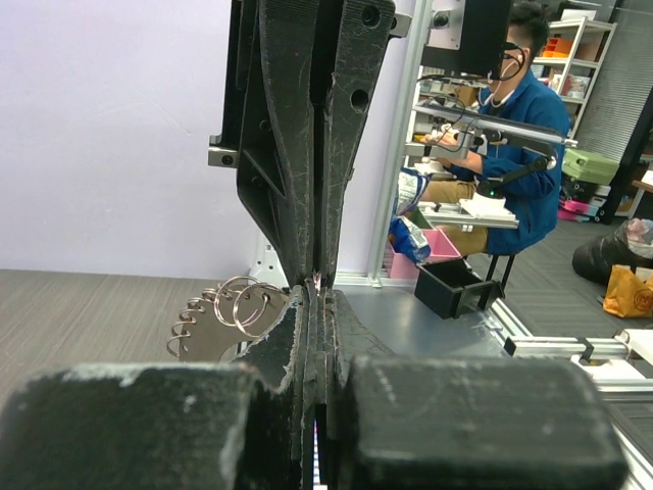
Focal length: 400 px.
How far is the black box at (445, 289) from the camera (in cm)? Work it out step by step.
Actual size: about 17.2 cm
Opposite edges: (416, 295), (496, 281)
Size in the image = sqrt((496 - 416)^2 + (295 - 281)^2) = 81 px
Depth = focal length * actual size / size in the image = 400 * 17.2 / 81 = 84.9 cm
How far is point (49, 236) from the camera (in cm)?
83.9
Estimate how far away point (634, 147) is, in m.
4.065
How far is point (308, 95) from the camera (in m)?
0.159
